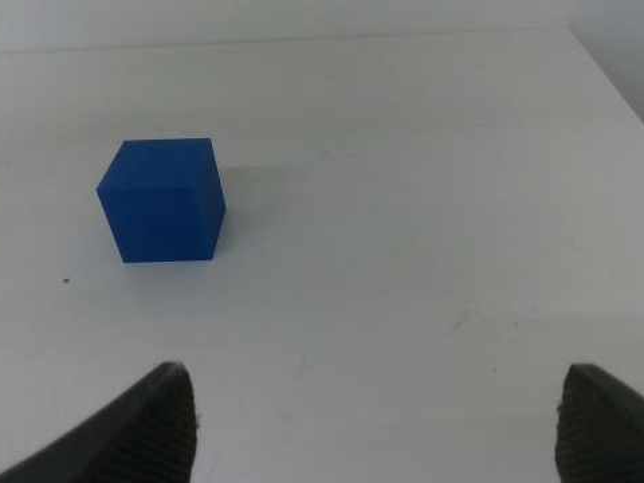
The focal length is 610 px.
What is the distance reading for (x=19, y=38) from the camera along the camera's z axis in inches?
23.82

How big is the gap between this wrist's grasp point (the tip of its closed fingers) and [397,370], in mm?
169

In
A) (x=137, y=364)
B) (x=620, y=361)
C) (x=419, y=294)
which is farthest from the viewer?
(x=419, y=294)

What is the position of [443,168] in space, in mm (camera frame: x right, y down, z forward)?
(83, -50, 411)

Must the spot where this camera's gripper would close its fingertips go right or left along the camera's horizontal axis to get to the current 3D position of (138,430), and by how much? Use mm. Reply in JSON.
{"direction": "left", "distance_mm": 38}

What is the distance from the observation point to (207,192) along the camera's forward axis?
341 millimetres

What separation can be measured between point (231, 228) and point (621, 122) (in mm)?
295

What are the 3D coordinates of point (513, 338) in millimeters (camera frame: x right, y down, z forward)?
(93, 47, 292)

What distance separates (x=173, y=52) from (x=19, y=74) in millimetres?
138

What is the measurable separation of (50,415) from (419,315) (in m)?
0.178

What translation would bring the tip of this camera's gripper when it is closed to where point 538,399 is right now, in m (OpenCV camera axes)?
(0.084, 0.038, 0.146)

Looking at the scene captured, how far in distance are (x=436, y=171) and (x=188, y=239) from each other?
17.2cm

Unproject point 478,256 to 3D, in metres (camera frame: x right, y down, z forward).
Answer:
(0.088, 0.009, 0.339)

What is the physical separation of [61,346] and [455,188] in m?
0.247

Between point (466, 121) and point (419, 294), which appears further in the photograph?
point (466, 121)

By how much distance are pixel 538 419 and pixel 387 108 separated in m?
0.292

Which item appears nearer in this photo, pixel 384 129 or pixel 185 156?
pixel 185 156

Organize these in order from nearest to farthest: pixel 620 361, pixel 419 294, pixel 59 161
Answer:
pixel 620 361
pixel 419 294
pixel 59 161

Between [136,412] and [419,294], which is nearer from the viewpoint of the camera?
[136,412]

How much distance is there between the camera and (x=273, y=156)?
43.5 centimetres

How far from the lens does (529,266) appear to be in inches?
12.97

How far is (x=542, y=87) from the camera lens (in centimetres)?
49.3

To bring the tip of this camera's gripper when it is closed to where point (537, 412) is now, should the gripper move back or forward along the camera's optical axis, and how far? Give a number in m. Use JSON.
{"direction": "forward", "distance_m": 0.141}

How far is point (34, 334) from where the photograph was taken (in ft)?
1.043

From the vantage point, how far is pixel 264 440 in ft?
0.855

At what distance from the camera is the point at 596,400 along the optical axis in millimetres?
100

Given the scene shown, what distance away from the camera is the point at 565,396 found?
0.113 metres
